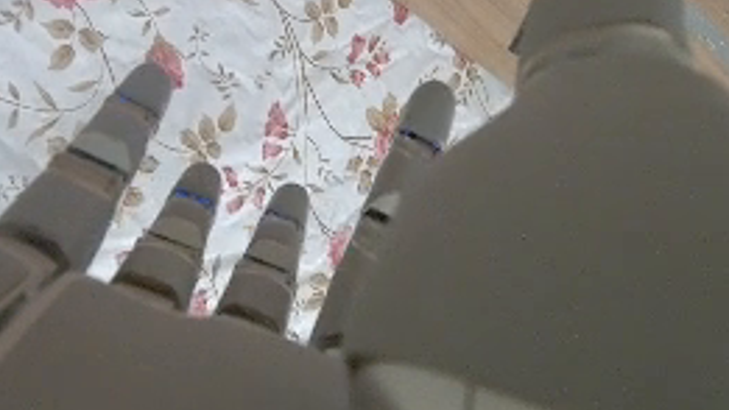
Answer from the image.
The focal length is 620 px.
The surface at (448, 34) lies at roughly 71.3 cm from the camera.
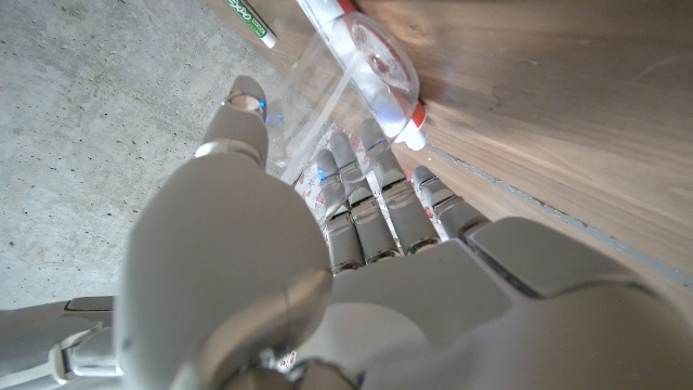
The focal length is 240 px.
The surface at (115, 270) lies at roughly 75.2 cm from the camera.
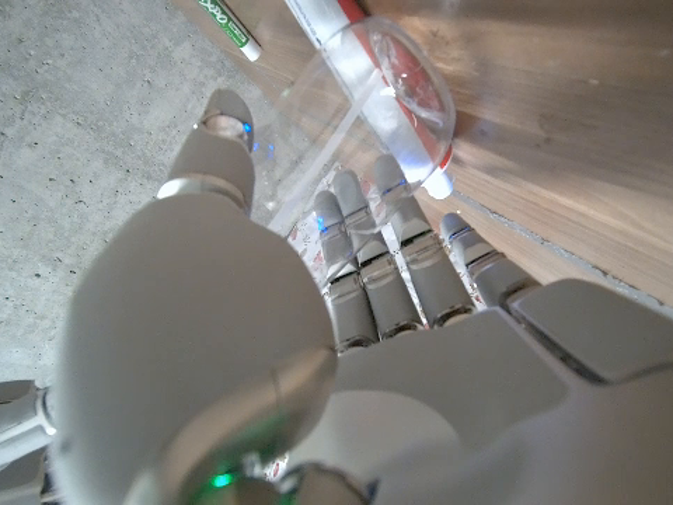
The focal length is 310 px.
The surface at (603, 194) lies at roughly 12.8 cm from the camera.
